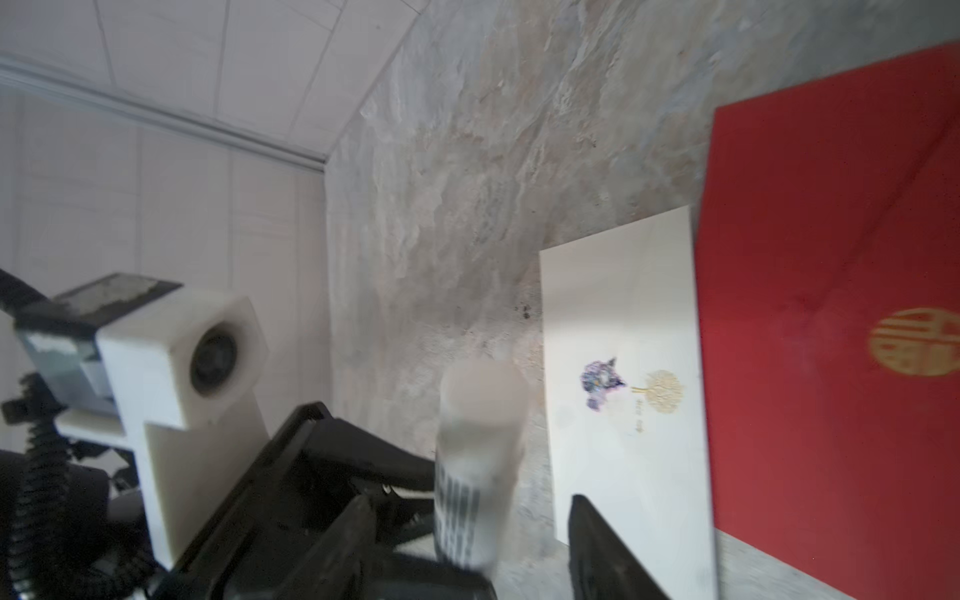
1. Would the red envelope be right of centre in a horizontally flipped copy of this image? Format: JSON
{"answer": "no"}
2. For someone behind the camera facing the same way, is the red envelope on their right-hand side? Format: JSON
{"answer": "yes"}
